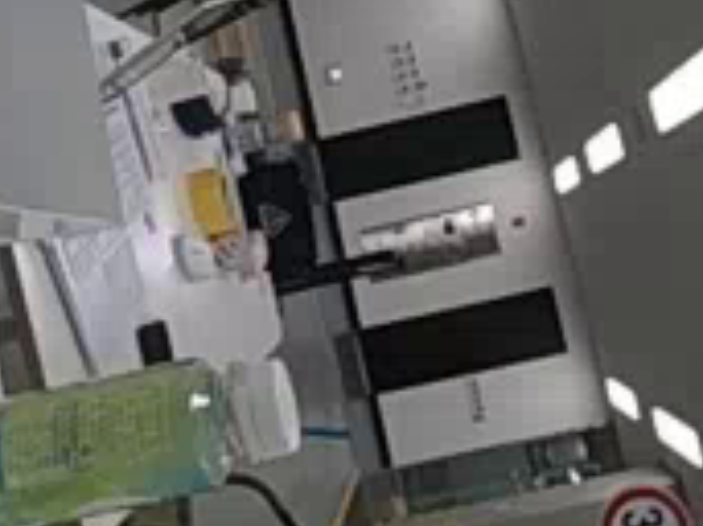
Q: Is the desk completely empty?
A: No, there are several items on it.
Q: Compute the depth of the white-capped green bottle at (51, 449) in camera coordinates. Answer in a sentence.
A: The white-capped green bottle at (51, 449) sits about 35.9 cm away.
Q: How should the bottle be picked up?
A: Grip gently around its body, keeping it upright.
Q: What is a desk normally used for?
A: It gives people a surface to work at and put things on.
